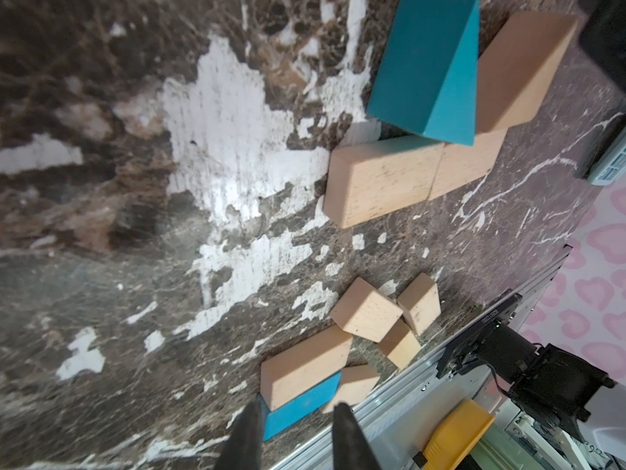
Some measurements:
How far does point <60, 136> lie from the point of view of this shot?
7.4 centimetres
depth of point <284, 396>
17.9 centimetres
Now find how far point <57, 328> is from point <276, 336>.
10.1 centimetres
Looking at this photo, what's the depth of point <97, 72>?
7.3 centimetres
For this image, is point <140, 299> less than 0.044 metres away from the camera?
no
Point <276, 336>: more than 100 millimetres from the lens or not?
yes
